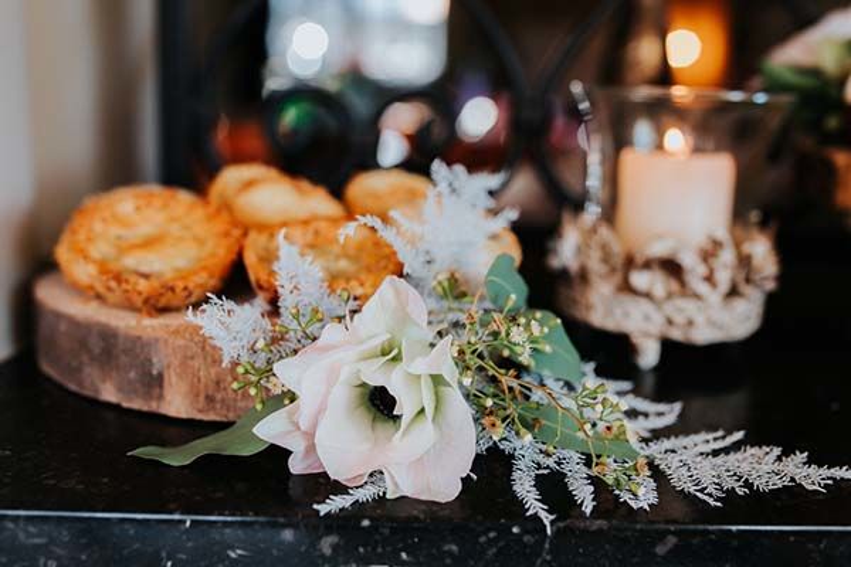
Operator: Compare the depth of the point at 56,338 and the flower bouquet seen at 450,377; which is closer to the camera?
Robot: the flower bouquet seen at 450,377
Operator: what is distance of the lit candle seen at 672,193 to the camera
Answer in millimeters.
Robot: 717 millimeters
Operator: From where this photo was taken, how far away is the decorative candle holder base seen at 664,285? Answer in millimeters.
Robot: 685 millimeters
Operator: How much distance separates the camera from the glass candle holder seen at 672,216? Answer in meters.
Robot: 0.718 meters
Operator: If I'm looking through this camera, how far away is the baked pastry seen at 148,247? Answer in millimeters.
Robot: 627 millimeters
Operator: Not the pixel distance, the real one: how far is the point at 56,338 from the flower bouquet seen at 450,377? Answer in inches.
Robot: 8.1 inches
